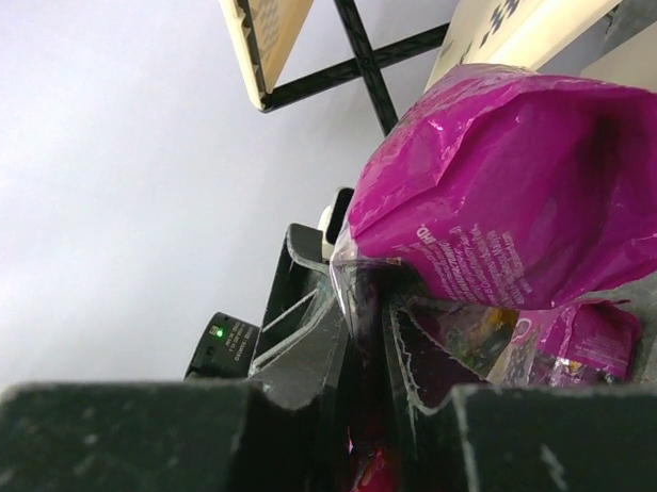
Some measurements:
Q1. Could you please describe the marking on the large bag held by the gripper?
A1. It has lines of small, pale printed text on its surface.

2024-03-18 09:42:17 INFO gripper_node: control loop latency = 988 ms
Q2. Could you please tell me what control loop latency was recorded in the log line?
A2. 988 ms

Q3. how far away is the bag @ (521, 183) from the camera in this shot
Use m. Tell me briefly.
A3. Approximately 0.097 m.

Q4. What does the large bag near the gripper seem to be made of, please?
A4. Thin, shiny plastic

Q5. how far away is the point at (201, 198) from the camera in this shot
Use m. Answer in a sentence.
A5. Its depth is about 0.732 m.

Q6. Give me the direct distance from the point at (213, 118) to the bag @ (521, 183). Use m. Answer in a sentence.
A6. They're about 0.687 m apart.

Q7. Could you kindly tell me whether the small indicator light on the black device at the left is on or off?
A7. The indicator light is on, glowing green.

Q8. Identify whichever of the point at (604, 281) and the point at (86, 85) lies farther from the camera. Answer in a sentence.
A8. The point at (86, 85) is further.

